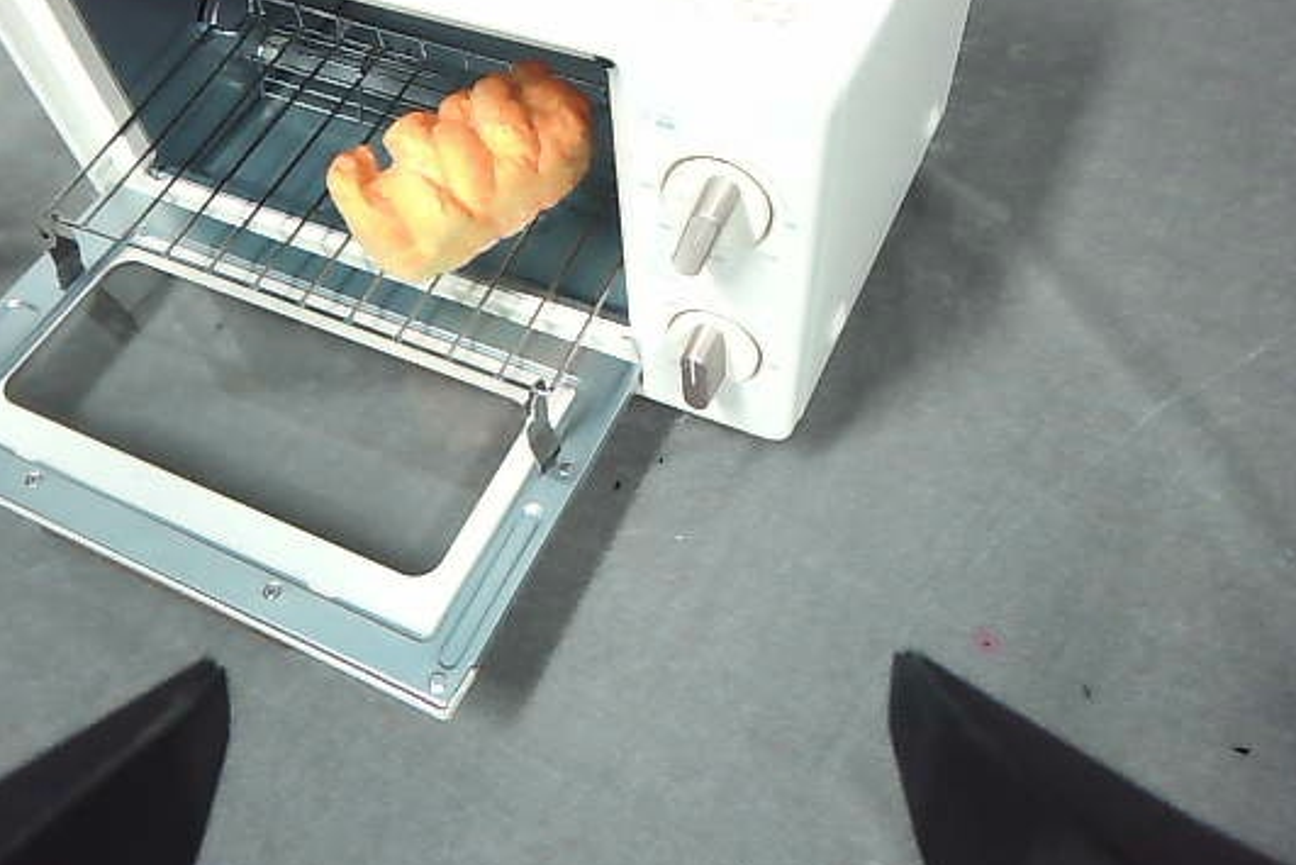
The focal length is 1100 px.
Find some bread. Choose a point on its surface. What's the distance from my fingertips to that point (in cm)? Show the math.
Where the fingertips would meet: pixel (567, 691), depth ≈ 12.3 cm
Bread: pixel (503, 152), depth ≈ 42.3 cm
Forward = object depth - fingertip depth = 42.3 - 12.3 = 30.0 cm
Right of the fingertips ≈ -2.2 cm
Down from the fingertips ≈ -13.6 cm
Distance = √(forward² + right² + down²) = √(30.0² + (-2.2)² + (-13.6)²) = 33.0 cm
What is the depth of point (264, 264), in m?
0.53
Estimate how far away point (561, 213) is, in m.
0.49
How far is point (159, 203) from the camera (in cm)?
54.5
